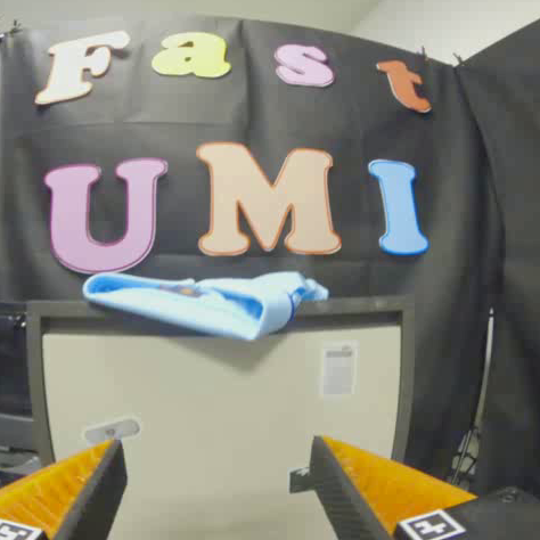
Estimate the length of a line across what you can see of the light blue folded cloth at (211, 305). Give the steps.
Physical size: about 16.8 cm
Opposite edges: (102, 306), (300, 305)
Size in the image = sqrt((300 - 102)^2 + (306 - 305)^2) = 198 px
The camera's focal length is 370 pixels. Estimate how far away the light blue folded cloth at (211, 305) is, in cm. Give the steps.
Depth = focal length * physical size / size in the image = 370 * 16.8 / 198 = 31.4 cm
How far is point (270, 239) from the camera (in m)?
0.813
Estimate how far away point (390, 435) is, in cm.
33.9
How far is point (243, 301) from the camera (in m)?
0.314
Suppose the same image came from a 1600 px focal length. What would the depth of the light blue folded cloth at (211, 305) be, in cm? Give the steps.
Depth = focal length * physical size / size in the image = 1600 * 16.8 / 198 = 135.8 cm
